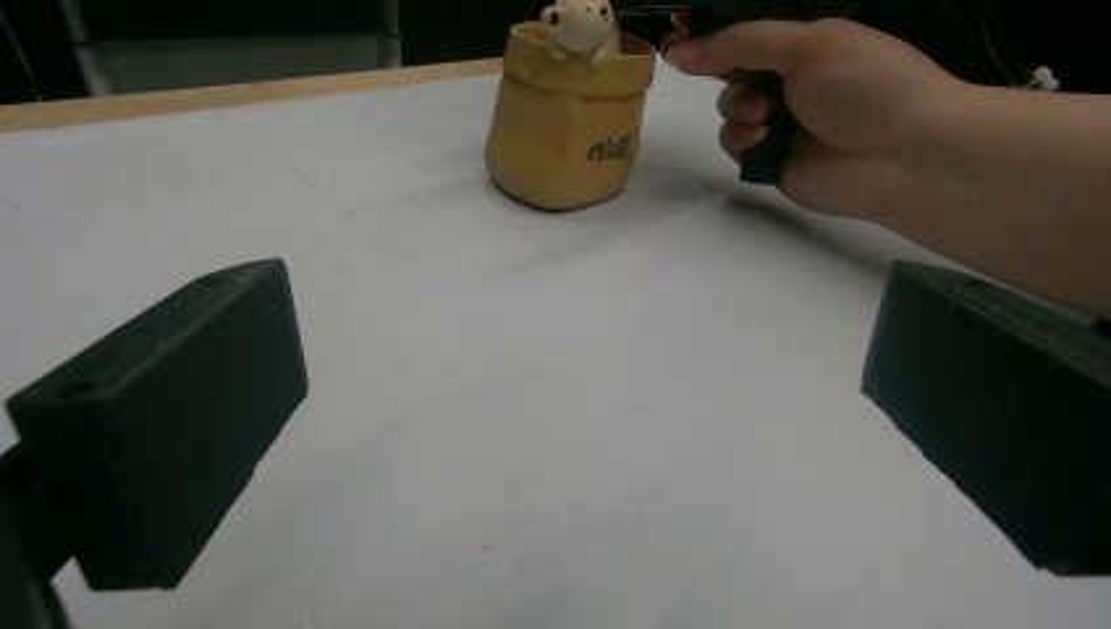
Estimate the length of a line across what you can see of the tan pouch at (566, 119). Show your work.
True size ≈ 7.1 cm
Opposite edges: (549, 207), (580, 55)
Size in pixels = √((580 - 549)² + (207 - 55)²) = 155 px
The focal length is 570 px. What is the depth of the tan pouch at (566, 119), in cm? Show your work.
Distance from the camera = focal length × true size / size in pixels = 570 × 7.1 / 155 = 26.1 cm
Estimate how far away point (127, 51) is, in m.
1.311
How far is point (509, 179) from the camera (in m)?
0.290
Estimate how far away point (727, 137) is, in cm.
31.1
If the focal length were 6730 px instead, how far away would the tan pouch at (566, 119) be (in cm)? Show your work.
Distance from the camera = focal length × true size / size in pixels = 6730 × 7.1 / 155 = 308.3 cm
